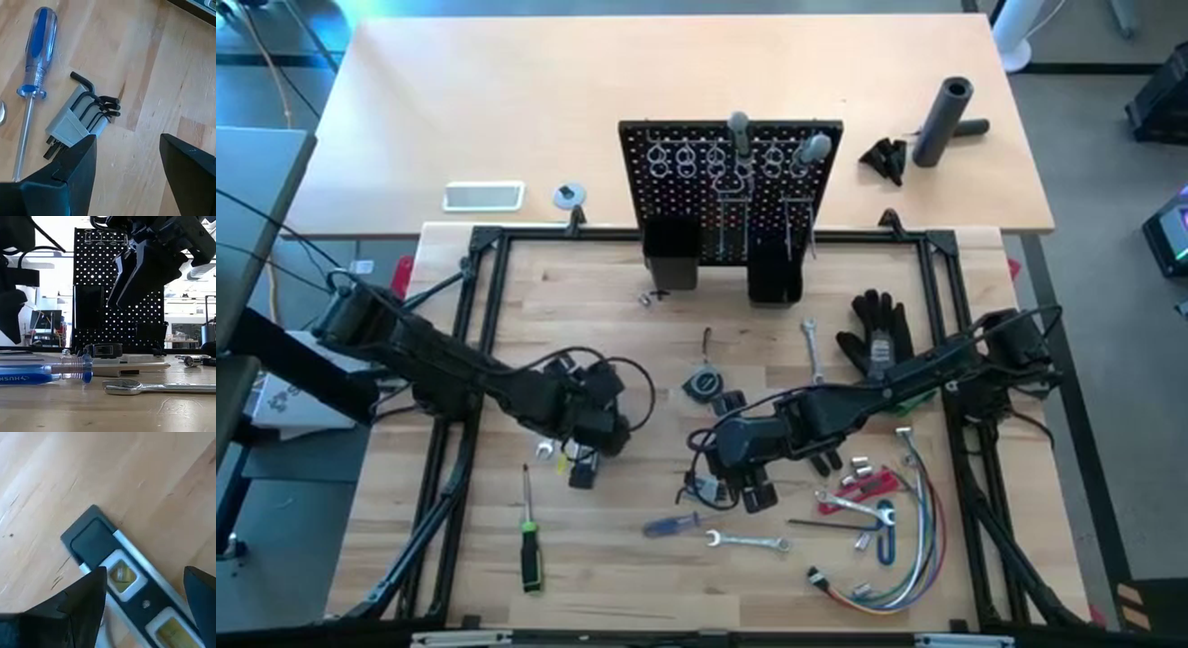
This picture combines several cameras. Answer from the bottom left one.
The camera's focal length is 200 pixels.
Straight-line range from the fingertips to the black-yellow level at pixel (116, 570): 39 mm.
